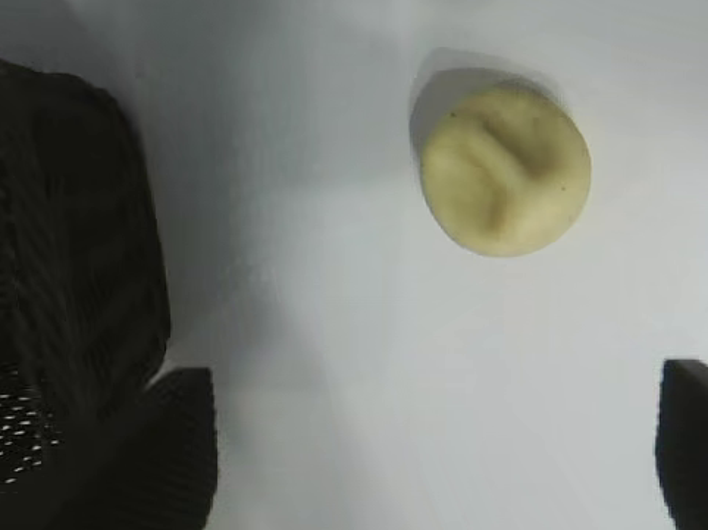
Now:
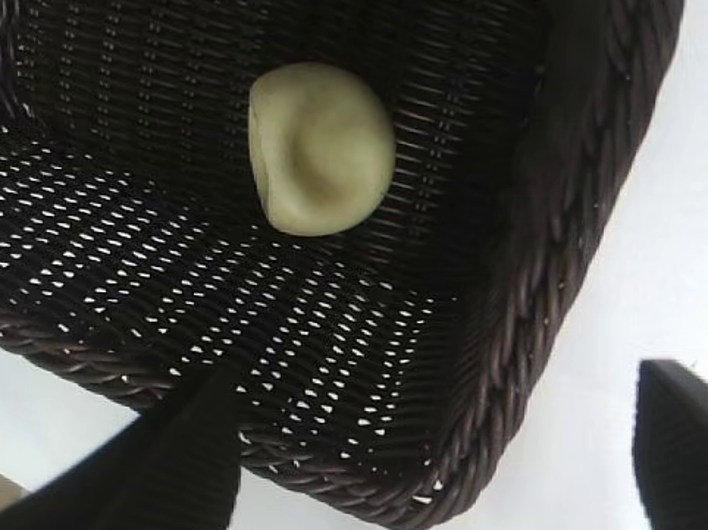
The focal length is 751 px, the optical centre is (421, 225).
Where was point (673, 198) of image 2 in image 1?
[247, 214]
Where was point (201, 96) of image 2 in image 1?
out of view
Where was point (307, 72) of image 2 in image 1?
out of view
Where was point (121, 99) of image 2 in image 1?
out of view
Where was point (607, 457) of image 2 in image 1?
[319, 460]
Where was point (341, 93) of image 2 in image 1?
out of view
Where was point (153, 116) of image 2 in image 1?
out of view
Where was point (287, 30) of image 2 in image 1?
out of view
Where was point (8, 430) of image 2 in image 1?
out of view
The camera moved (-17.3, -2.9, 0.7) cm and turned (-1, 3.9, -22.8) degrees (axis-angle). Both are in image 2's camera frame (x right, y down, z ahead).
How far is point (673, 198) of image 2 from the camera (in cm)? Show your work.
In image 1: (247, 214)
Lens distortion: small
Without the rotation = (247, 214) rotated by (1, -3.9, 22.8) degrees = (214, 123)
Shift in x = 214 - 673 = -459 px
Pixels from centre = 214 - 421 = -207 px
Depth = (focal length · move right - pixels from centre · move ahead) / shift = (751 · (-17.3) - (-207) · 0.7) / (-459) = (-12992.3 - (-144.9)) / (-459) = -12847.4 / (-459) = 28.0 cm
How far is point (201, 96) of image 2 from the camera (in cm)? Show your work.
In image 1: out of view, so can't triangulate
Depth ≈ 31.0 cm
